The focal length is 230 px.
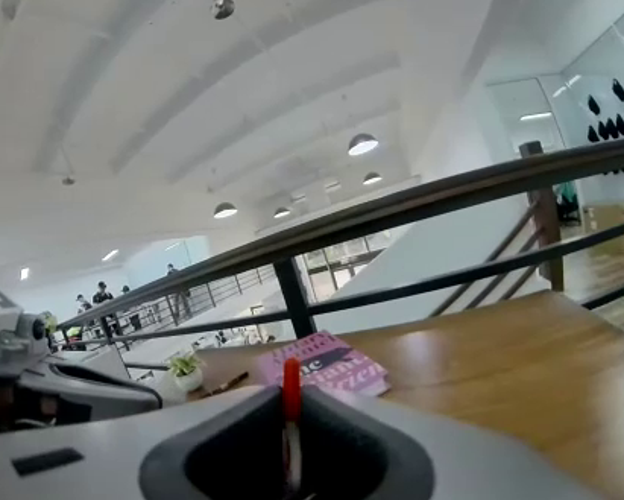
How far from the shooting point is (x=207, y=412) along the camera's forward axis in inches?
2.55

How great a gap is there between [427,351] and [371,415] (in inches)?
13.82

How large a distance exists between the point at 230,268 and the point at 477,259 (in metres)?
1.950

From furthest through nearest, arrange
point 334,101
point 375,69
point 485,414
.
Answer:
point 334,101 > point 375,69 > point 485,414

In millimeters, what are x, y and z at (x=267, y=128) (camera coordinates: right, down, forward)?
(-833, -2418, 4214)

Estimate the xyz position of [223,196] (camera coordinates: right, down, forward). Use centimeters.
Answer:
(-237.1, -148.1, 588.1)

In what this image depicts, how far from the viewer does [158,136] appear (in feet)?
10.792

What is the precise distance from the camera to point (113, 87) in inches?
78.82

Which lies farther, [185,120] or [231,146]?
[231,146]

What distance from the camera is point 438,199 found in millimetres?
489

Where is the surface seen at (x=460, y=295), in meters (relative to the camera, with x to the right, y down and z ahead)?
(1.270, 0.364, 1.748)

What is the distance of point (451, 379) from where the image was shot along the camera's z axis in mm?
263

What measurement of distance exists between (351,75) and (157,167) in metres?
4.091

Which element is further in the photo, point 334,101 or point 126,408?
point 334,101

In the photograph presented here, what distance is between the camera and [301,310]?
638mm

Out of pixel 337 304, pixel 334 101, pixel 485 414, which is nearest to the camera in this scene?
pixel 485 414

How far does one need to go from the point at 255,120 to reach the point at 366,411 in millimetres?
4745

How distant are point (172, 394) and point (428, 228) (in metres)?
2.035

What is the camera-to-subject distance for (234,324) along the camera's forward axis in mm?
732

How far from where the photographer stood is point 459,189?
0.470 meters

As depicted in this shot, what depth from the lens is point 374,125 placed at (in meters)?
4.752

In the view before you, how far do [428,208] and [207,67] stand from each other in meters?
3.595

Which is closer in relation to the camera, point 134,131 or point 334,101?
point 134,131
